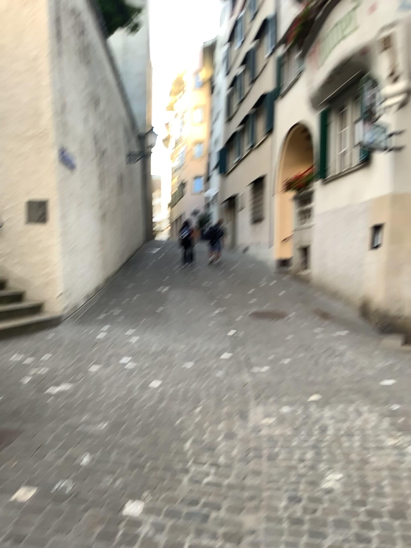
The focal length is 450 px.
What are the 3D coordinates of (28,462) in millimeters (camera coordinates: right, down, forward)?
(-1042, 1145, 2678)

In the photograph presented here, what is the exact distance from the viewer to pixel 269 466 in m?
2.80

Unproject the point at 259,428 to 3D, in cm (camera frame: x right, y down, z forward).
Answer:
(40, 119, 337)

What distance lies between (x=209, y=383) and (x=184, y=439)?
108 centimetres

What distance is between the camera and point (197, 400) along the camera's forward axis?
151 inches

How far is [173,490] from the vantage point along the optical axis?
8.13 ft

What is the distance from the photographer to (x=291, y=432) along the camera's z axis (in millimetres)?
3316

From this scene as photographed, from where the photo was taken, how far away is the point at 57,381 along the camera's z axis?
4211 mm

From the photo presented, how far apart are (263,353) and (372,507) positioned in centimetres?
261

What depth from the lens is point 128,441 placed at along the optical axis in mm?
3031

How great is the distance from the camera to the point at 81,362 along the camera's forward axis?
490cm

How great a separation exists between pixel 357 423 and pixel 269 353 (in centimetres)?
157

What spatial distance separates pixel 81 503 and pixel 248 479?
0.94 m

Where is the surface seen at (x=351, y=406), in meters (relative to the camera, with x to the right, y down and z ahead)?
(1.21, 1.15, 3.75)

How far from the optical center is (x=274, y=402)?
384 cm

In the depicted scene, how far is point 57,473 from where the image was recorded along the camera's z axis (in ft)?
8.44
